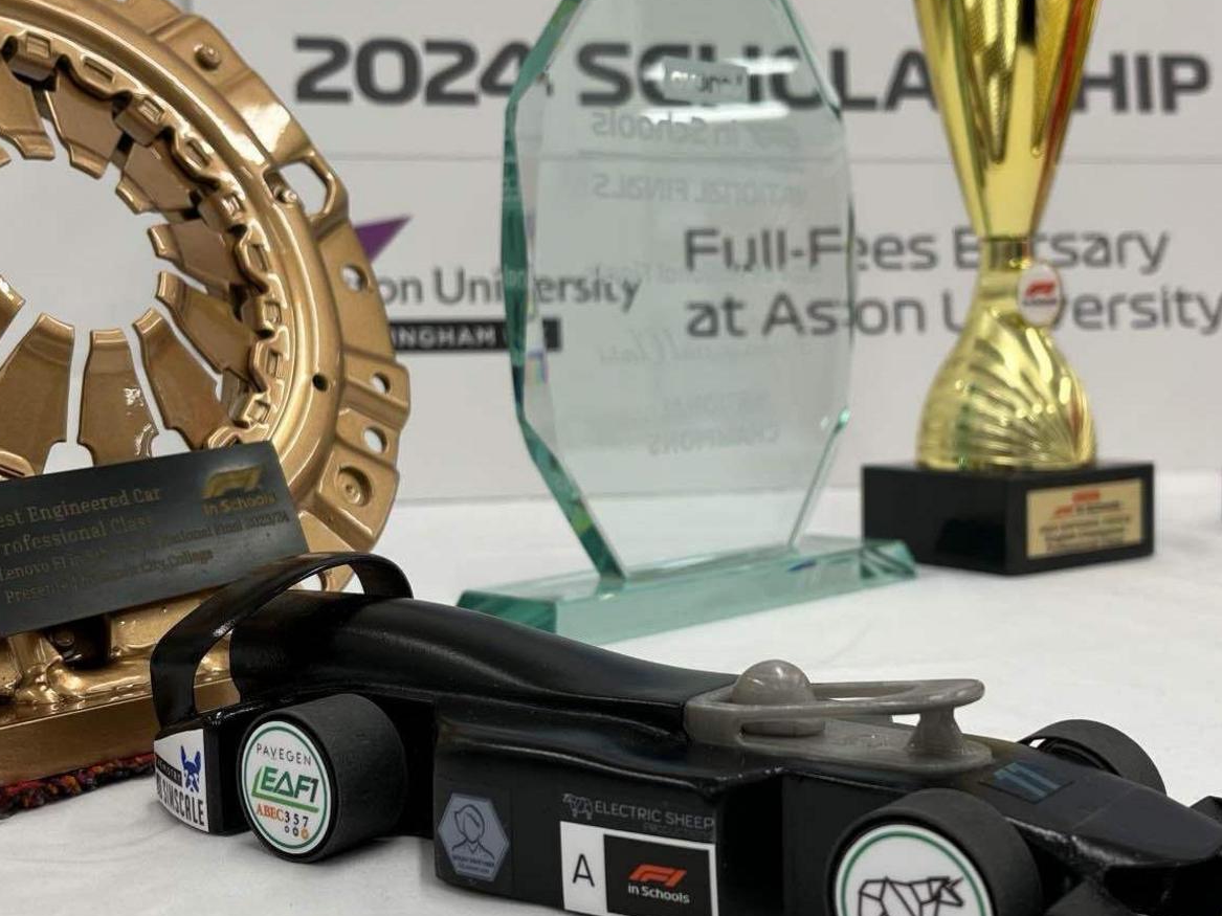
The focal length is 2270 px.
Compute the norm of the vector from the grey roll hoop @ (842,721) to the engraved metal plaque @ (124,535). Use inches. 6.3 inches.
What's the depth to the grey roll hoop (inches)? 13.8 inches.
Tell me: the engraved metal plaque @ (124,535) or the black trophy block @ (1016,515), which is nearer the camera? The engraved metal plaque.
